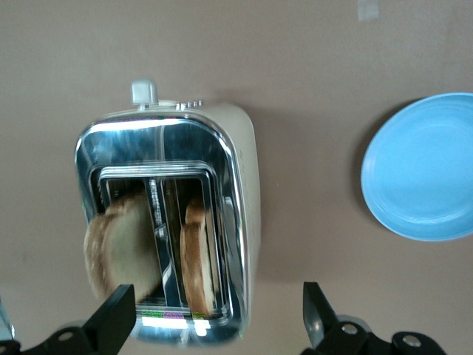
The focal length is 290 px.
What horizontal direction, left or right, takes the blue plate @ (x=417, y=162) to the toaster in this picture? left
Quick check: if the gripper pushes 38 cm straight ahead, do the fingertips go beyond the blue plate @ (x=417, y=162)? Reply YES or NO. YES
Does sliding the blue plate @ (x=417, y=162) across to the toaster bring it closer to the camera or take it farther from the camera? closer
